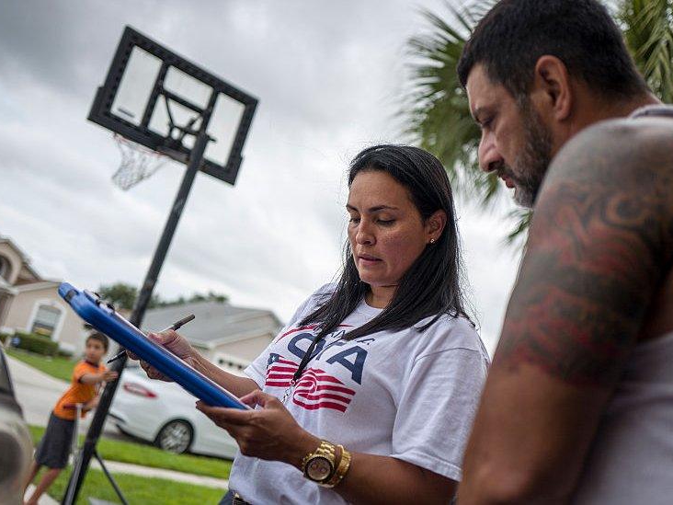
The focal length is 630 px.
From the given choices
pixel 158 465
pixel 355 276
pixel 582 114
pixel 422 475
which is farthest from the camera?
pixel 158 465

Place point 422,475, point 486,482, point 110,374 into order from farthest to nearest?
1. point 110,374
2. point 422,475
3. point 486,482

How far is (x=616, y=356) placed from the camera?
0.77 m

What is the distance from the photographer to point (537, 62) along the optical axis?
104 cm

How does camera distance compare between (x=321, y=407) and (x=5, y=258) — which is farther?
(x=5, y=258)

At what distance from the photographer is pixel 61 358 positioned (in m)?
36.7

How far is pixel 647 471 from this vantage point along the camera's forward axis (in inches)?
31.3

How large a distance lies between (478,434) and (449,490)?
705 mm

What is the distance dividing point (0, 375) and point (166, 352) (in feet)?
1.02

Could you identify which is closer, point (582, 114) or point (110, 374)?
point (582, 114)

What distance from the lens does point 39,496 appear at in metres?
5.18

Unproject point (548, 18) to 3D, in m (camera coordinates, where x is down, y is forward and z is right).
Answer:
(-0.40, 1.08, 0.37)

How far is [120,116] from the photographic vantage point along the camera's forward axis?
563 centimetres

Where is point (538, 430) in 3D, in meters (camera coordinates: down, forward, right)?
(0.22, 0.76, 0.25)

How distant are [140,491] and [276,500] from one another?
17.0 feet

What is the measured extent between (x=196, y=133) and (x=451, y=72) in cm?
258

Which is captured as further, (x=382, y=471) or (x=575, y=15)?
(x=382, y=471)

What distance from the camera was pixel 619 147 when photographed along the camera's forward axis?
806 mm

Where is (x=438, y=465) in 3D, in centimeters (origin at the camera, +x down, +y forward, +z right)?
(47, 138, 23)

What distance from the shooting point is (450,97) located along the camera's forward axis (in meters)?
6.27

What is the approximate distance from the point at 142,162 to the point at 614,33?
6.29 m

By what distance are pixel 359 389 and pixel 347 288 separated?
0.52 meters

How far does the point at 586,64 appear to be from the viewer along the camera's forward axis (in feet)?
3.34
